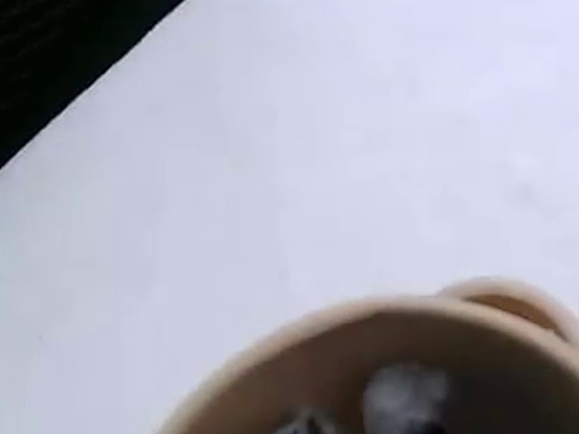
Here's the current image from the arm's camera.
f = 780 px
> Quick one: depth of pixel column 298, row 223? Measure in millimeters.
314 mm
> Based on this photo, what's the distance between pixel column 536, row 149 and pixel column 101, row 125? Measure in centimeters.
19.4 cm
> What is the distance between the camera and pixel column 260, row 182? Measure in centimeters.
32.8 cm
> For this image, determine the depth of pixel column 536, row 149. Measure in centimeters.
29.2 cm
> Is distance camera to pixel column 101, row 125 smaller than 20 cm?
no
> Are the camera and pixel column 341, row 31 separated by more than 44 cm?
no
